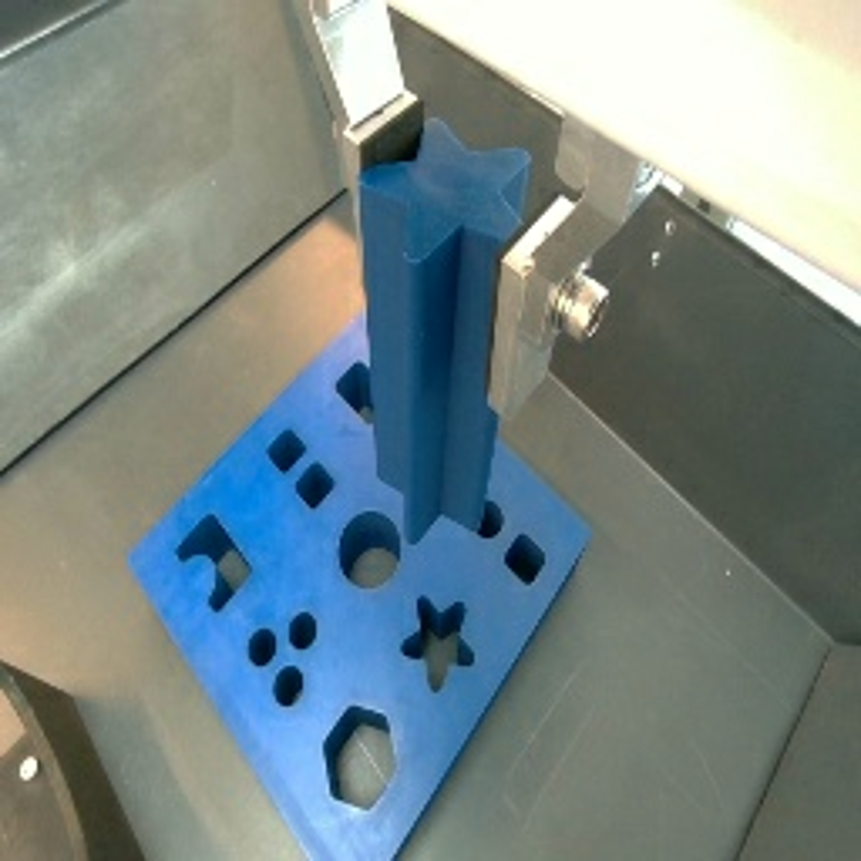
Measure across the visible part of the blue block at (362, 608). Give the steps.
True span ≈ 22.9 cm
Edges: (212, 466), (478, 718)
Span in the image = sqrt((478 - 212)^2 + (718 - 466)^2) = 366 px
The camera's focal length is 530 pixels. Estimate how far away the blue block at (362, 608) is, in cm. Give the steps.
Distance from the camera = focal length * true span / span in the image = 530 * 22.9 / 366 = 33.2 cm
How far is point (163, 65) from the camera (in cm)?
44.4
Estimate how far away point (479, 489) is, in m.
0.172
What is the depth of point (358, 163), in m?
0.125
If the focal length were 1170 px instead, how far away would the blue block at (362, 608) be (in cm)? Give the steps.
Distance from the camera = focal length * true span / span in the image = 1170 * 22.9 / 366 = 73.2 cm
